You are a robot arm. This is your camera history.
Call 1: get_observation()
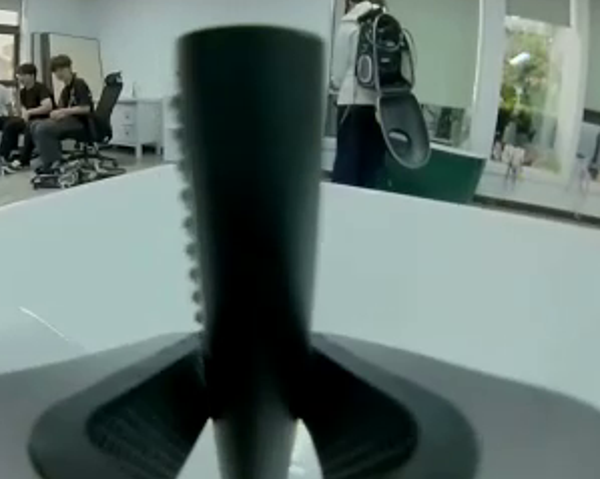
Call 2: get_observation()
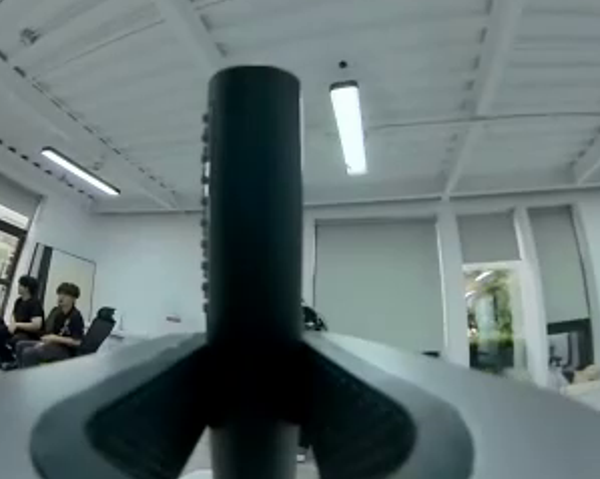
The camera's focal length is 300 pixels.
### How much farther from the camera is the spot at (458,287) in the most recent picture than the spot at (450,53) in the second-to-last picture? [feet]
2.6 ft

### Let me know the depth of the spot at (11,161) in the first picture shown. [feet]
8.0 ft

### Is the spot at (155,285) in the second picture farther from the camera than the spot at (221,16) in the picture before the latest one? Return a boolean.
True

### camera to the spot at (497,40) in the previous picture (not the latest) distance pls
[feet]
7.8 ft

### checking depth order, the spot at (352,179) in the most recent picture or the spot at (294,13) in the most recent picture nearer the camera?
The spot at (294,13) in the most recent picture

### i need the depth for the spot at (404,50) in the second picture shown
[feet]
5.9 ft

